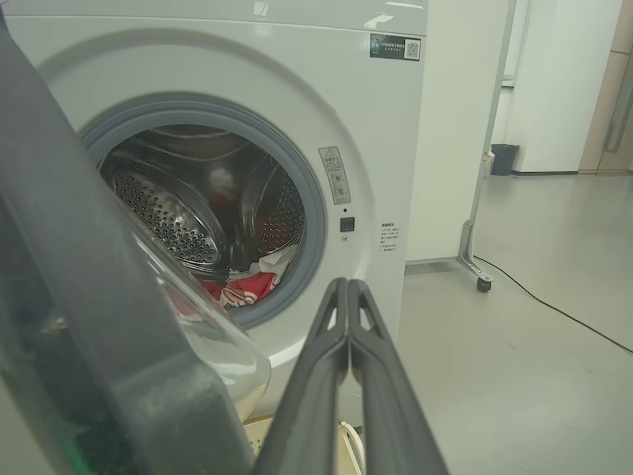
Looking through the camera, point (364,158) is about 393 millimetres away.
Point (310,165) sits 392 millimetres from the camera.
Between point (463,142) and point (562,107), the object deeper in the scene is point (562,107).
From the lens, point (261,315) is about 459 millimetres away.
